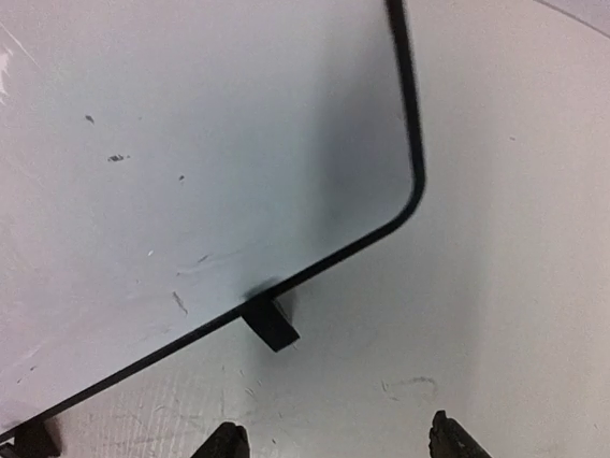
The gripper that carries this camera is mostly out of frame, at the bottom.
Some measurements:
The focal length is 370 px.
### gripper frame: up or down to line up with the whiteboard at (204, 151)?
Up.

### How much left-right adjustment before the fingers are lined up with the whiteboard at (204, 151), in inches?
2.9 in to the left.

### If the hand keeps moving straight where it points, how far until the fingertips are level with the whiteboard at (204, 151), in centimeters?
~13.5 cm.

